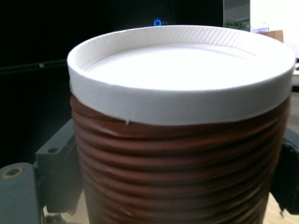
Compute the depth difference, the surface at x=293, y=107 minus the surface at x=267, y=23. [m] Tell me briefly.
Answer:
Roughly -2.51 m.
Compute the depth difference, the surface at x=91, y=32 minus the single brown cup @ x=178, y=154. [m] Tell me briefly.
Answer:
Roughly 1.28 m.
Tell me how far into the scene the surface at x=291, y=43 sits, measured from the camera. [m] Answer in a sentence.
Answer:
Its depth is about 3.64 m.
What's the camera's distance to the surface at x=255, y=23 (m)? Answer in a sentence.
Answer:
The surface at x=255, y=23 sits about 4.12 m away.
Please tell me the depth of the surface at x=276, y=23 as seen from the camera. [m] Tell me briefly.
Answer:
Roughly 3.79 m.
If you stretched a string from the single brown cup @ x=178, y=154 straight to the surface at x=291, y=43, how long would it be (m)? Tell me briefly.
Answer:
About 4.59 m.
